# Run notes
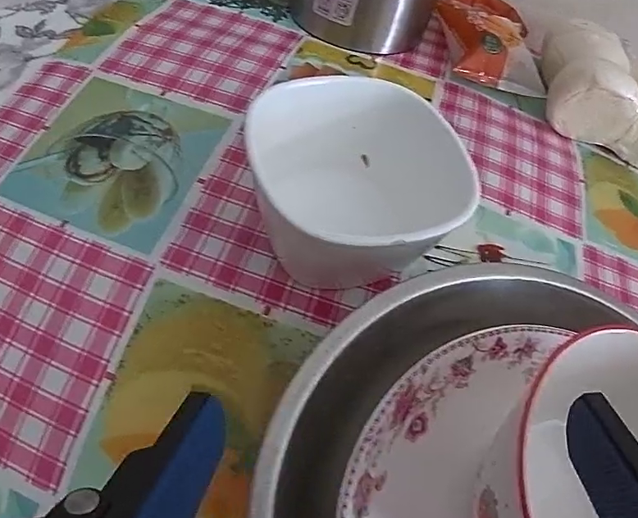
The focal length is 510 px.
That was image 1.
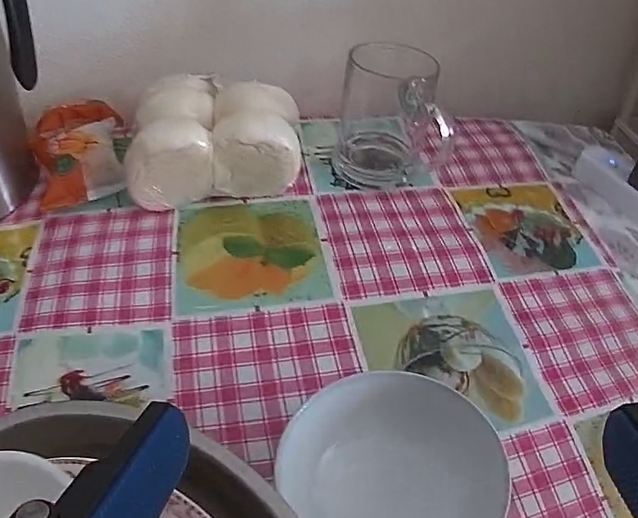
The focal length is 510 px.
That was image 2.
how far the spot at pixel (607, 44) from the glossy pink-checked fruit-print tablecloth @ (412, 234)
42.7 cm.

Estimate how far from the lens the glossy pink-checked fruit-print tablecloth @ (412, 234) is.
41.6 cm.

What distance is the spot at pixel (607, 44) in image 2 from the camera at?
55.1 cm.

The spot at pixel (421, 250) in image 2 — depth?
40.0 cm.

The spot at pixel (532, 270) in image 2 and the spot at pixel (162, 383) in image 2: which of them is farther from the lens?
The spot at pixel (532, 270) in image 2.

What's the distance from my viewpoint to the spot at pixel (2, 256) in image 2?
37.3 cm.

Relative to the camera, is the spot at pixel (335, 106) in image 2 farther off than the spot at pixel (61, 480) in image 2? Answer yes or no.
Yes.

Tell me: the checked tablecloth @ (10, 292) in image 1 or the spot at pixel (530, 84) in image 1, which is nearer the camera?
The checked tablecloth @ (10, 292) in image 1.

